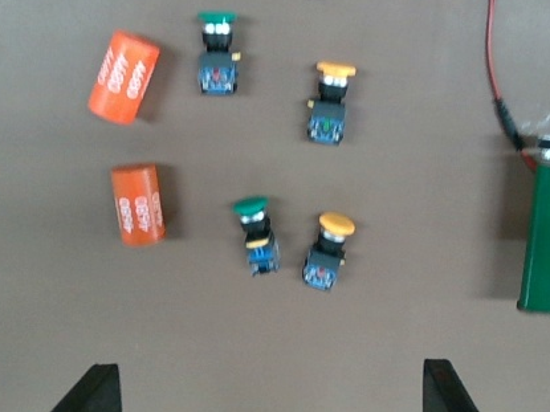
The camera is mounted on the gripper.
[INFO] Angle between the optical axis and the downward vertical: 18°
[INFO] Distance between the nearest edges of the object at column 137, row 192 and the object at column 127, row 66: 4.3 centimeters
